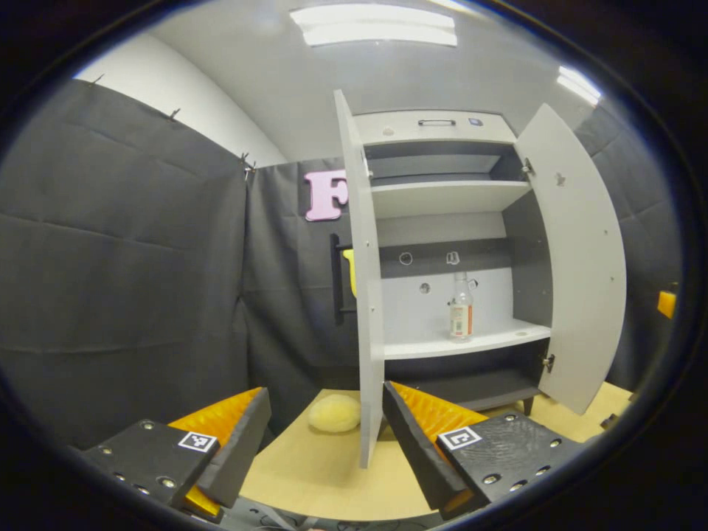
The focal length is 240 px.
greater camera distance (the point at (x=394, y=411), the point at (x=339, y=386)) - the point at (x=339, y=386)
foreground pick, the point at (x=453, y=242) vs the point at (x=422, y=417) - the point at (x=422, y=417)
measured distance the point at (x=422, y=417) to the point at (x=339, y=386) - 1.011 m
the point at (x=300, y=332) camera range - 1.007 m
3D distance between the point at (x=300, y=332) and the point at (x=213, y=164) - 1.060 m
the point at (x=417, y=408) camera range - 0.122 m
